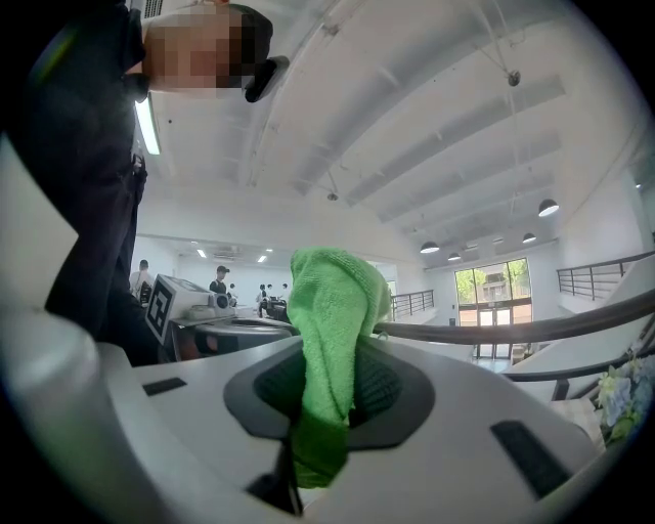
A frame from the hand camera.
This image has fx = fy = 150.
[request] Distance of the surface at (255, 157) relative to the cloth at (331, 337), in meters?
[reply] Around 2.89 m.
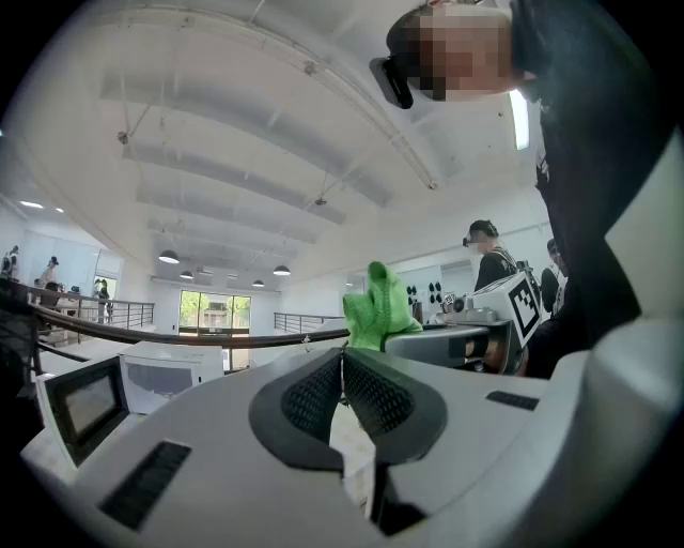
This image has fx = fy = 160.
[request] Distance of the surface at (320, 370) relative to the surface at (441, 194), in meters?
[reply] Around 3.56 m.
